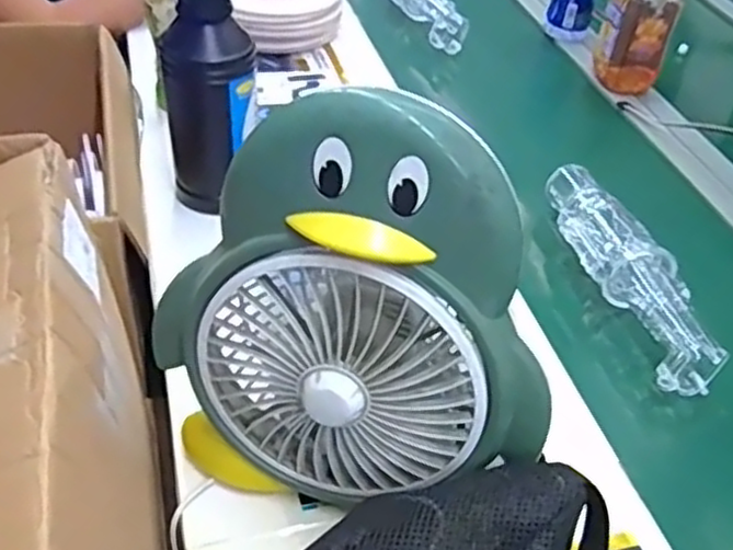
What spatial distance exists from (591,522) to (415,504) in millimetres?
113

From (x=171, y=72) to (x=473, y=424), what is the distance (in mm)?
464

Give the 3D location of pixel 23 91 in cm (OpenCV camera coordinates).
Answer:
(-44.0, -23.3, 102.8)

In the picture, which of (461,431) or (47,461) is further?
(461,431)

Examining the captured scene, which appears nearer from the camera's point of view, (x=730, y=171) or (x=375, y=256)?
(x=375, y=256)

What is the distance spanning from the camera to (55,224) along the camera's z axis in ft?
1.614

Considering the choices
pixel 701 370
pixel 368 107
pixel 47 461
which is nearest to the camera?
pixel 47 461

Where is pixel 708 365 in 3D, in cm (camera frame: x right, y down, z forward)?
(30.2, 8.0, 65.5)

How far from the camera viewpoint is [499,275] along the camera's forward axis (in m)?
0.426

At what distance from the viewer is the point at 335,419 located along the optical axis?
1.513 feet

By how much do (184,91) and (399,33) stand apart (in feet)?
2.006

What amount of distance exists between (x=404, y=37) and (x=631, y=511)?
90.5 centimetres

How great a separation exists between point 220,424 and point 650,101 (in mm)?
824

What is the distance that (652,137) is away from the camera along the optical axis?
1.035 m

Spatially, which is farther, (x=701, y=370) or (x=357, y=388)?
(x=701, y=370)

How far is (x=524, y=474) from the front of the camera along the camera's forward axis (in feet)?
1.513

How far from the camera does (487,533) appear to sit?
433mm

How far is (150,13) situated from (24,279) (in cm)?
52.8

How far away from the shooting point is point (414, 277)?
422mm

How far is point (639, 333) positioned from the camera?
718mm

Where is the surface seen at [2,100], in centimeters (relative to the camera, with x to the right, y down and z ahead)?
(-46.4, -22.1, 102.3)

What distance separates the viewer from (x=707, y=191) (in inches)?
37.23

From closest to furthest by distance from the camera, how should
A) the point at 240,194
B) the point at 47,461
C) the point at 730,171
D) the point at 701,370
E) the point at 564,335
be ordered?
the point at 47,461 < the point at 240,194 < the point at 701,370 < the point at 564,335 < the point at 730,171
